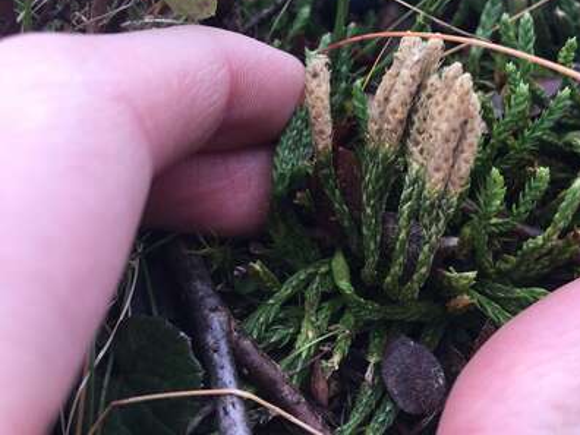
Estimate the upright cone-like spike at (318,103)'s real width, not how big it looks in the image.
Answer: ~0.4 cm
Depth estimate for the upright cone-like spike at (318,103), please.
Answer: ~18.5 cm
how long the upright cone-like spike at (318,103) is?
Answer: ~1.5 cm
